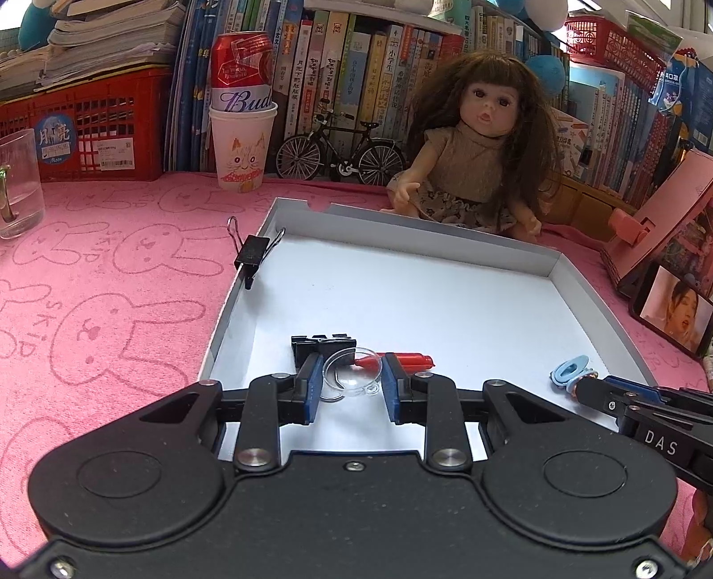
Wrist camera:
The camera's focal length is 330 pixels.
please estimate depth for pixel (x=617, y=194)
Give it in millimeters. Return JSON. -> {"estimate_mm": 492}
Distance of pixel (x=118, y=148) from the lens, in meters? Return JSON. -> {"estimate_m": 0.32}
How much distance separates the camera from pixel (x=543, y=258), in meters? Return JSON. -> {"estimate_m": 0.31}
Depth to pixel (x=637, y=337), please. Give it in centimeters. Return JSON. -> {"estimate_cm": 27}
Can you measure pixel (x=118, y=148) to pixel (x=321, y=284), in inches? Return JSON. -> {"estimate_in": 13}
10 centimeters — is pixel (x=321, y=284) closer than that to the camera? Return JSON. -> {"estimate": false}
